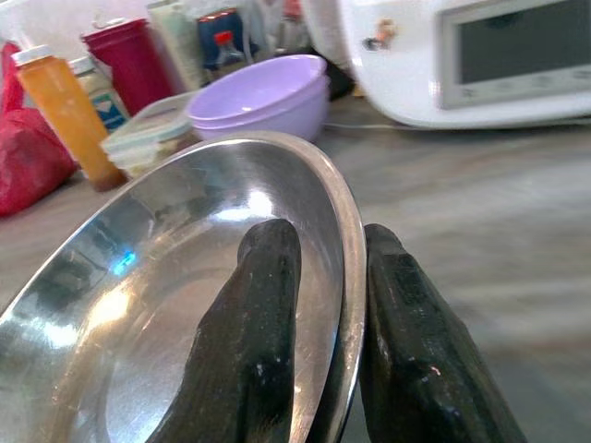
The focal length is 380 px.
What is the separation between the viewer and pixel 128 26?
546mm

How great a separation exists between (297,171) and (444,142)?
220 millimetres

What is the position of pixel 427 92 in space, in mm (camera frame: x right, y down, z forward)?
(105, -101, 304)

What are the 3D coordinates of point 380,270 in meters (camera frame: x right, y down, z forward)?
(0.016, 0.011, 0.074)

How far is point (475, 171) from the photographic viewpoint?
26.6 centimetres

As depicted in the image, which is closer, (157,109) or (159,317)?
(159,317)

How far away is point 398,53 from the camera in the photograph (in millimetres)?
315

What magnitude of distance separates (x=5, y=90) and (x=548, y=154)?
0.631 metres

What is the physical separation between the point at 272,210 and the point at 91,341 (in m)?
0.102

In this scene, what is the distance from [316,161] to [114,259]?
12.4 centimetres

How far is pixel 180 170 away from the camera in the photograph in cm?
17.1

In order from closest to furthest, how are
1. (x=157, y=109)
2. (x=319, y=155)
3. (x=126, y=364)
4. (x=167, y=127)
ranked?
(x=319, y=155), (x=126, y=364), (x=167, y=127), (x=157, y=109)

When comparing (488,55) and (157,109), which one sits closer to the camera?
(488,55)

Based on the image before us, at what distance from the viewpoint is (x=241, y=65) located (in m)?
0.531

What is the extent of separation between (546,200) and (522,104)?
3.65 inches

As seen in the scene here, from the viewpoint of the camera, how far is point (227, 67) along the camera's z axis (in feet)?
1.744

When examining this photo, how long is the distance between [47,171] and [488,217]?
1.684 ft

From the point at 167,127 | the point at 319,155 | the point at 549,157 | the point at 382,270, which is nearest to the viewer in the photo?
the point at 382,270

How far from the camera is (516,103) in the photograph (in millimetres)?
278

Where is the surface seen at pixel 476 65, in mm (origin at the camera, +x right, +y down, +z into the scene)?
(138, -117, 289)

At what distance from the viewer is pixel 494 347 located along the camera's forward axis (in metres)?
0.156

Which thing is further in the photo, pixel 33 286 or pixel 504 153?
pixel 504 153

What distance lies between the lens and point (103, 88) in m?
0.549
